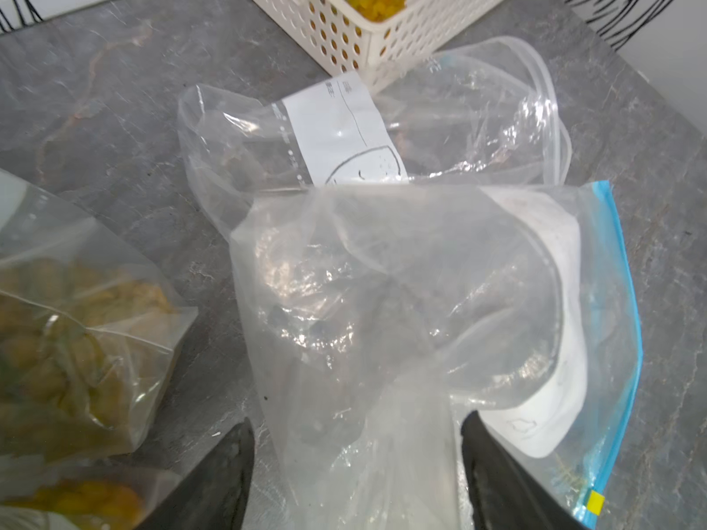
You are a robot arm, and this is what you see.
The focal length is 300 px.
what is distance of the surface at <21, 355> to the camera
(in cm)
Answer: 12.9 cm
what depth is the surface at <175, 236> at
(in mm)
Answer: 252 mm
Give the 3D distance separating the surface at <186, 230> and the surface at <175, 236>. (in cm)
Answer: 1.0 cm
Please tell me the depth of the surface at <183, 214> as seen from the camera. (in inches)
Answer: 10.2 in
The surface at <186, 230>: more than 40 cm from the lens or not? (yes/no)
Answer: No
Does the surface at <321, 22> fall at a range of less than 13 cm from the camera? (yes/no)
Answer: No
